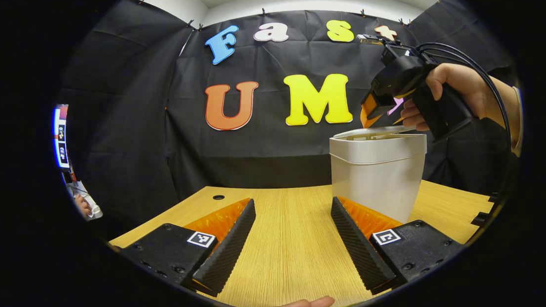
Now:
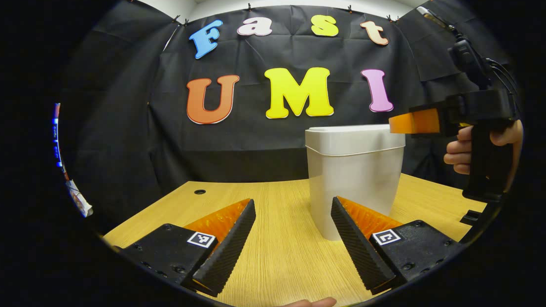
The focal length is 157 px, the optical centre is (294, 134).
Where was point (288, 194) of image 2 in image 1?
[309, 200]
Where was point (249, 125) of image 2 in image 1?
[269, 131]
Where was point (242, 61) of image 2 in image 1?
[261, 68]
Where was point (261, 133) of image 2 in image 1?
[281, 139]
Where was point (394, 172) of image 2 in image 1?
[415, 178]
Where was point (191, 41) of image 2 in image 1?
[207, 46]
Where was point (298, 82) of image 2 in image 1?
[317, 89]
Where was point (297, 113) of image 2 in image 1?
[317, 120]
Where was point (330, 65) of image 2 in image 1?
[348, 71]
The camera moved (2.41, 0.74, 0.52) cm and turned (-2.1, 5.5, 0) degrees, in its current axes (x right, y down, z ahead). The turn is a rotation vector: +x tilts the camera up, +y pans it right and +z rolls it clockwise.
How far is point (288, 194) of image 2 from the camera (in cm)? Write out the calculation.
Match in image 1: (309, 200)
Lens distortion: too large to triangulate
Estimated depth ≈ 57.5 cm
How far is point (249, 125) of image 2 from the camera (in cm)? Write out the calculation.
Match in image 1: (269, 131)
Lens distortion: small
Without the rotation = (269, 131) rotated by (2.1, -5.5, 0) degrees = (253, 125)
Disparity in x = 253 - 249 = 4 px, too small to triangulate
Estimated depth ≈ 71.4 cm
